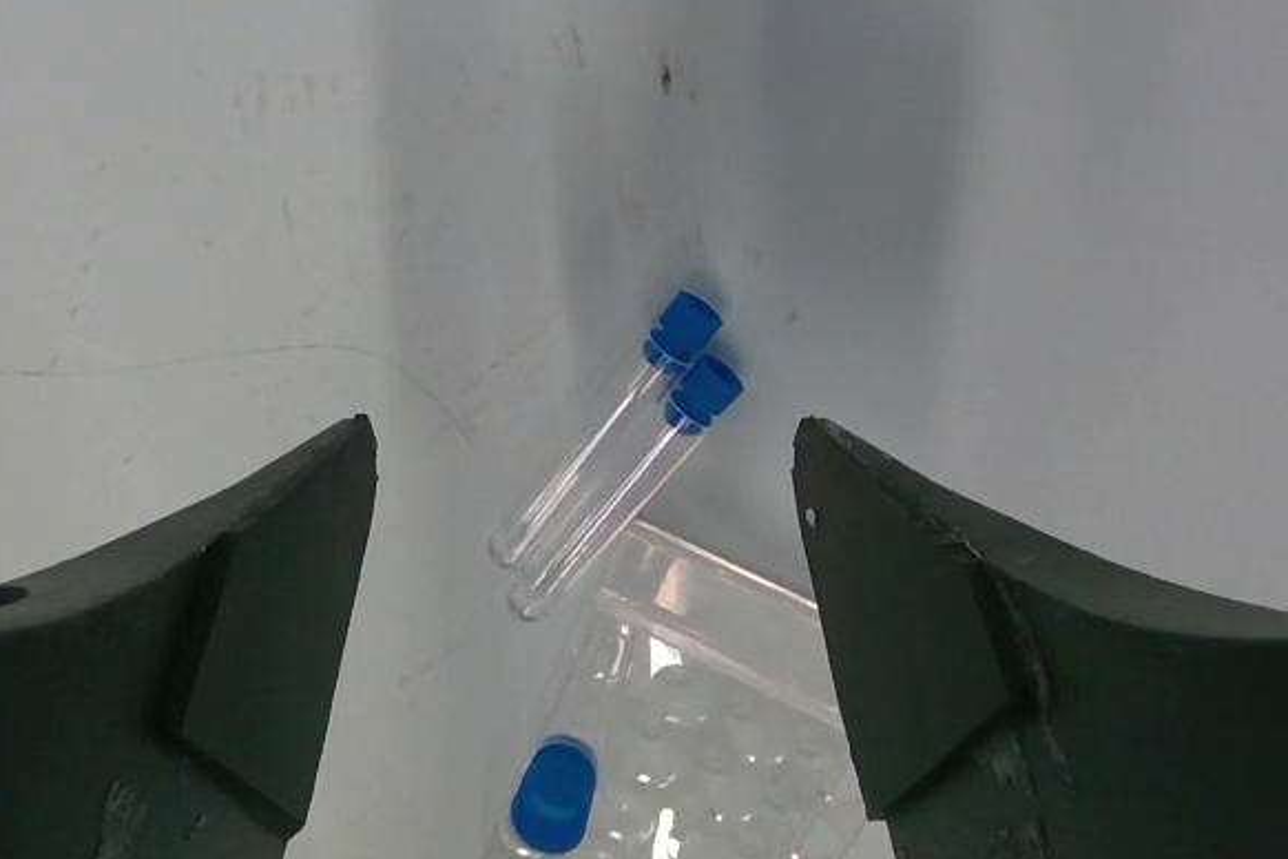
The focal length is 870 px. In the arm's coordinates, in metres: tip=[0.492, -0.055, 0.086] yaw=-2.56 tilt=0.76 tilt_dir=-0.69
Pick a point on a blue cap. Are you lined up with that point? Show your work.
Blue cap: at (552, 800)
Going straight down, the gripper lands at: (652, 367)
Offset right in the image ~ 0.001 m
Offset up in the image ~ -0.057 m
Image right, in the arm's axes = (cos(yaw), sin(yaw)) = (cos(-2.56), sin(-2.56)) = (-0.836, -0.549)
Image up, in the arm's axes = (-sin(yaw), cos(yaw)) = (0.549, -0.836)
Move = offset right * image right + offset up * image up = 0.001 * (-0.836, -0.549) + (-0.057) * (0.549, -0.836) = (-0.032, 0.047) m
New position = tip + move = (0.492, -0.055) + (-0.032, 0.047) = (0.460, -0.008) m
Length of the move = sqrt((-0.032)**2 + 0.047**2) = 0.057 m
Lined up (within 0.02 m)? 0.057 >= 0.02, so no
